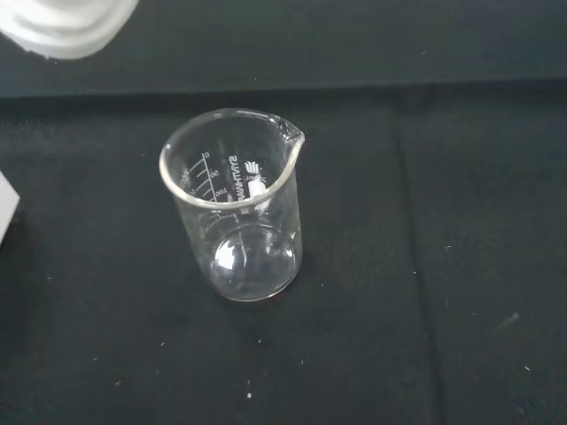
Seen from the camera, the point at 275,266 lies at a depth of 307 millimeters.
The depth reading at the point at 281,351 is 304 millimeters.
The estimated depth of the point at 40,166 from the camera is 402 millimeters.
